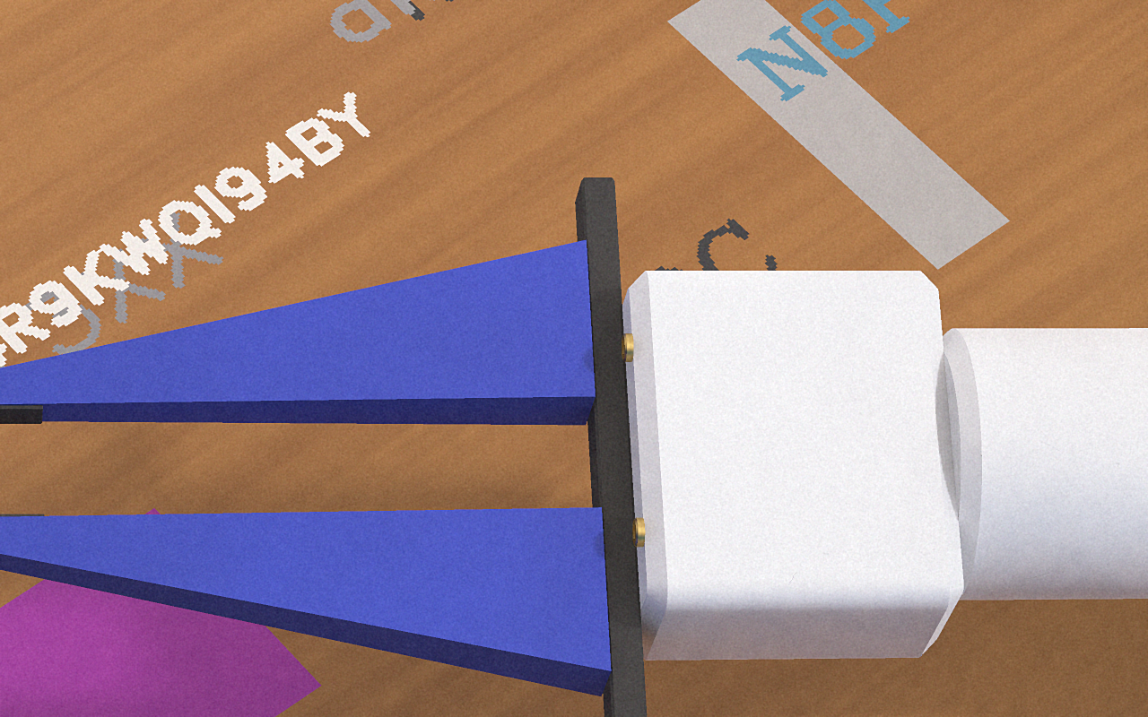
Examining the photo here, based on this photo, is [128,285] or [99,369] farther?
[128,285]

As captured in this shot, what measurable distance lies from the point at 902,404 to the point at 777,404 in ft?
0.072

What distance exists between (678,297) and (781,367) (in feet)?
0.071

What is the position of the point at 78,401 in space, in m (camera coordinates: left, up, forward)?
(0.085, -0.007, 0.860)

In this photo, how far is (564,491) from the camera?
0.964 metres

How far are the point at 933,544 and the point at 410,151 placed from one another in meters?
0.198

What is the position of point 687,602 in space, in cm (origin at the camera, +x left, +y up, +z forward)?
(-1.9, -4.1, 84.8)

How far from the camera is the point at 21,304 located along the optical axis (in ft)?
3.251

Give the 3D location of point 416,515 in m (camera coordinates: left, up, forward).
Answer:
(0.027, -0.027, 0.857)

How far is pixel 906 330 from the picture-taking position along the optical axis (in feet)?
2.855

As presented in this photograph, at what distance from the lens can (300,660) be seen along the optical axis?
941 mm

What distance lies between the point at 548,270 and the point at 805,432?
5.5 cm

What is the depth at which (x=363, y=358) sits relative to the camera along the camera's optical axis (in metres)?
0.868

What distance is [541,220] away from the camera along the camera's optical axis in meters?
1.003

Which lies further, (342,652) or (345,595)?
(342,652)

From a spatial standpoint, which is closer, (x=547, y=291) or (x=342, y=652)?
(x=547, y=291)

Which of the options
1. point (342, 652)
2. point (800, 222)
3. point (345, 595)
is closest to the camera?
point (345, 595)

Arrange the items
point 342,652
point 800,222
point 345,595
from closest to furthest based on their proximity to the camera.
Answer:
point 345,595 → point 342,652 → point 800,222

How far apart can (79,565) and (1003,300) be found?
0.225 m

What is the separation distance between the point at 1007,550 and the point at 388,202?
0.635ft

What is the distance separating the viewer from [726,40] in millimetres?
1031

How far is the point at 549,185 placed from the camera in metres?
1.009

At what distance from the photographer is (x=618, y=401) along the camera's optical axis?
871 mm
